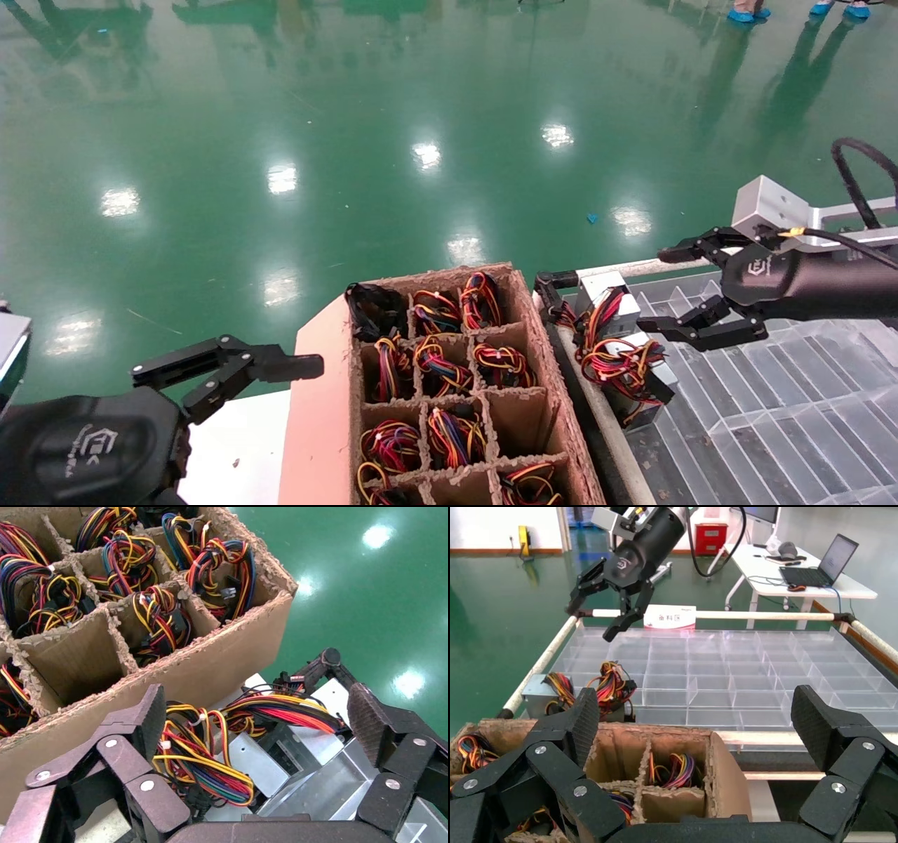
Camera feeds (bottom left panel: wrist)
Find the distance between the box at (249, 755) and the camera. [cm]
That's 32cm.

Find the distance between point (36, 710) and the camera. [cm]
That's 27cm.

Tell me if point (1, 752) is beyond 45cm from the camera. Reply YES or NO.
NO

